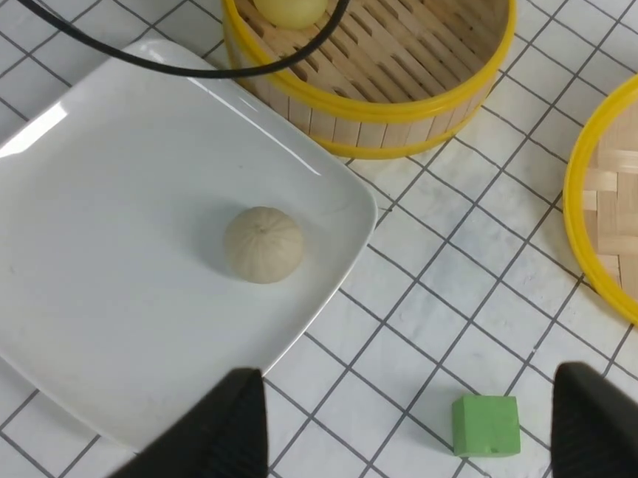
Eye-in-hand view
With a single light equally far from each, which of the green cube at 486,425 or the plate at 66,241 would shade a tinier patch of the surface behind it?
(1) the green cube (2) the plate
(1)
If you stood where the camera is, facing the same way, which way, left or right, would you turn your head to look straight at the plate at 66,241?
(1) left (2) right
(1)
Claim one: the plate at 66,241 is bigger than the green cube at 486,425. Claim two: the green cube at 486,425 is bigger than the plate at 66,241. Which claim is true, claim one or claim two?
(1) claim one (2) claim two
(1)
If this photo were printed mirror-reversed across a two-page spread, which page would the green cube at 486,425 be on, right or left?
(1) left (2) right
(1)
